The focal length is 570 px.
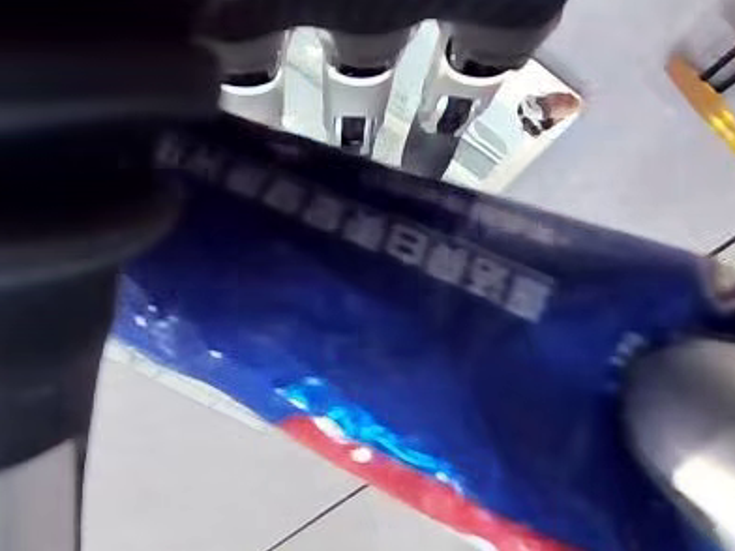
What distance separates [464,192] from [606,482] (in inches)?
2.05

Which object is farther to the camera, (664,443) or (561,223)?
(561,223)

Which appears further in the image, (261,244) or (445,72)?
(445,72)

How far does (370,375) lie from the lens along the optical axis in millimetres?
96

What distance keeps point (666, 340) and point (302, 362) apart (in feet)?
0.177

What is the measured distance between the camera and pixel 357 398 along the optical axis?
96mm

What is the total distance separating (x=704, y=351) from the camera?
0.080m

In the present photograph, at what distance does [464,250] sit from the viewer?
0.101m

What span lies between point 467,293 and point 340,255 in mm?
22

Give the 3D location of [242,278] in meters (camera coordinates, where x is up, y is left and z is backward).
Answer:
(0.000, 0.021, -0.096)

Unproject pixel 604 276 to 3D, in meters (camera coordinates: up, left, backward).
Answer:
(-0.001, -0.037, -0.097)

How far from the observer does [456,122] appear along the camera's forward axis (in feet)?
0.485

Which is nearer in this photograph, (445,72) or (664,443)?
(664,443)

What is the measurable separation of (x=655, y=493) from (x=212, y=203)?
85mm

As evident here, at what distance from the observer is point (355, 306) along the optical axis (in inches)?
3.74

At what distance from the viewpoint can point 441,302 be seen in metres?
0.098

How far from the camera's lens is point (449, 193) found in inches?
4.07
